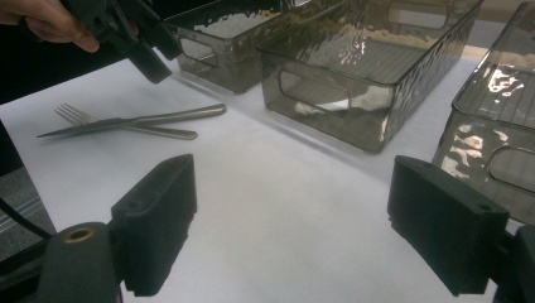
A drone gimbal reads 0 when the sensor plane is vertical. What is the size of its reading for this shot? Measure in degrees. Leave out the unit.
43
